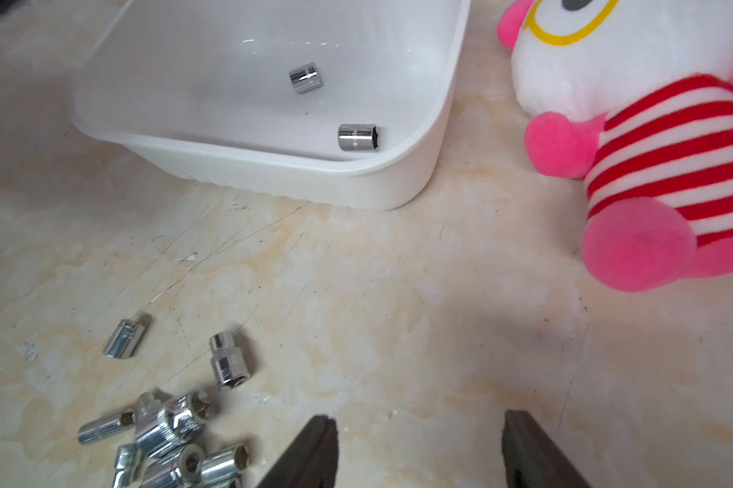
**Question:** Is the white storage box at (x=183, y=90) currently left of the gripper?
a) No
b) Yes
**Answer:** b

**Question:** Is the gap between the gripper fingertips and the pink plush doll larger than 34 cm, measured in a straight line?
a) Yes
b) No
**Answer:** b

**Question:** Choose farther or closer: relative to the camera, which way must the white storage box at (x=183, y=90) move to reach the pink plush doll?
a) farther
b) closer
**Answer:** b

